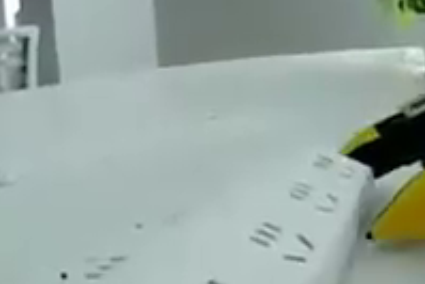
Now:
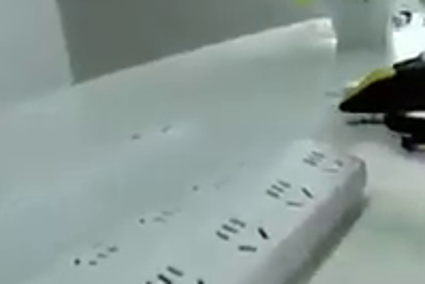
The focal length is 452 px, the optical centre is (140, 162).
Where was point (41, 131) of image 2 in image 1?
[118, 102]
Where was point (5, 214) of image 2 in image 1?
[66, 168]
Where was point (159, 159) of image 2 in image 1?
[231, 141]
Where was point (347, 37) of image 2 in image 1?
out of view
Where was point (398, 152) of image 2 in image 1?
out of view
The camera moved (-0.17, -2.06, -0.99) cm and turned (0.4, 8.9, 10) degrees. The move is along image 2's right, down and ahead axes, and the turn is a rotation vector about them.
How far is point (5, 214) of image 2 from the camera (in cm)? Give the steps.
Same point in image 1: (66, 168)
Lens distortion: too large to triangulate
Estimated depth ~ 36.3 cm
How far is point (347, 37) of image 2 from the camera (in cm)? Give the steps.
Same point in image 1: out of view, so can't triangulate
Estimated depth ~ 86.1 cm
